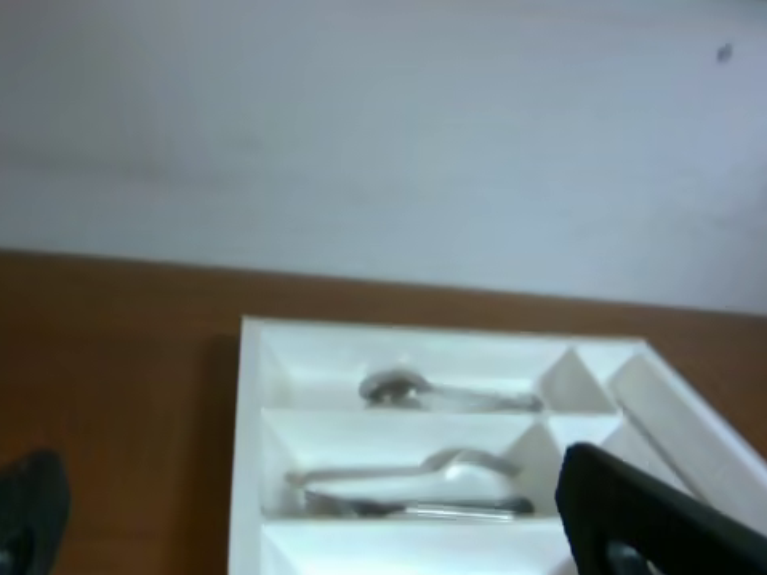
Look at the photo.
Relative to my fingers, the metal spoon at pixel (396, 390) is on my right.
Projected onto the approach axis, the distance from the fingertips to the metal spoon at pixel (396, 390) comes to thirty-five centimetres.
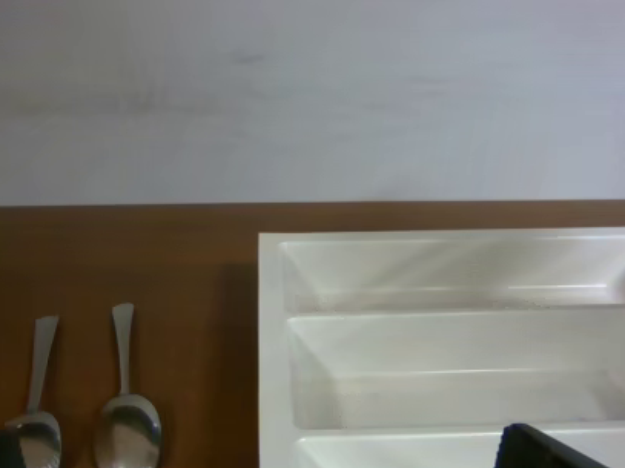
Relative to my fingers, the spoon at pixel (128, 431) is on my left.
Projected onto the approach axis, the distance from the fingertips to the spoon at pixel (128, 431) comes to sixteen centimetres.
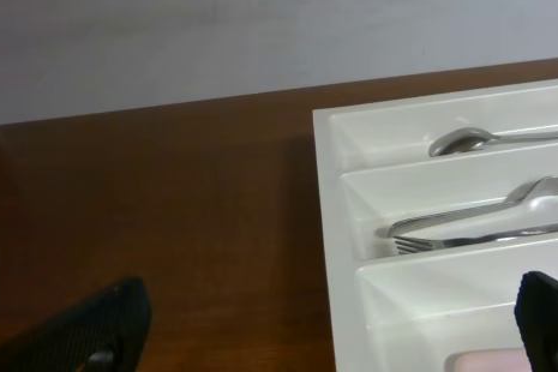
Relative to my fingers, the spoon at pixel (469, 138) is on my right.
Projected onto the approach axis, the distance from the fingertips to the spoon at pixel (469, 138) comes to thirty-two centimetres.
